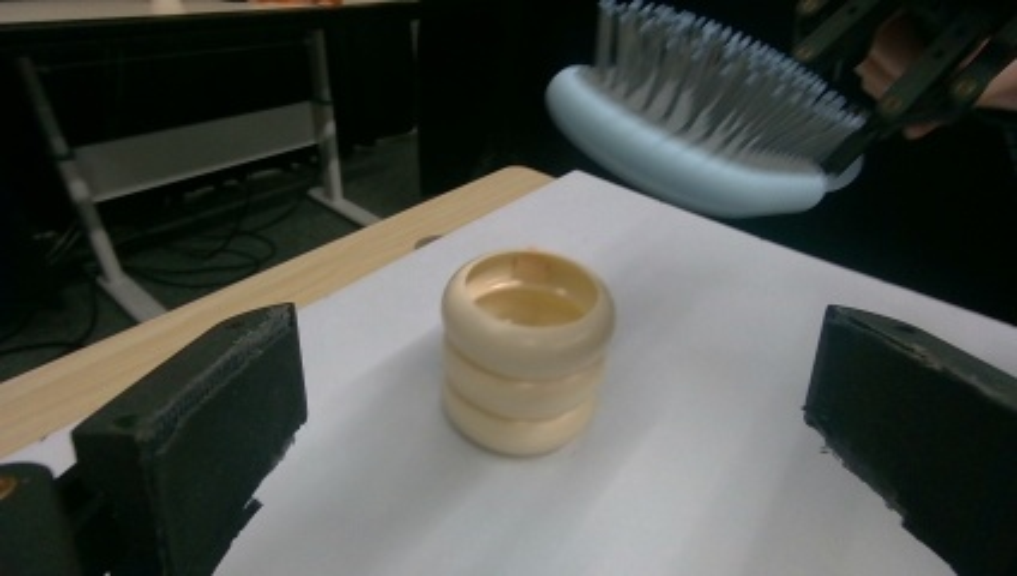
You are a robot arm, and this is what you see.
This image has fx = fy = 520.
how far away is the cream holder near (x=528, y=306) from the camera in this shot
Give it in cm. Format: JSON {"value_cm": 34.8}
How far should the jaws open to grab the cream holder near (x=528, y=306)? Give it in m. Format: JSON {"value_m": 0.093}
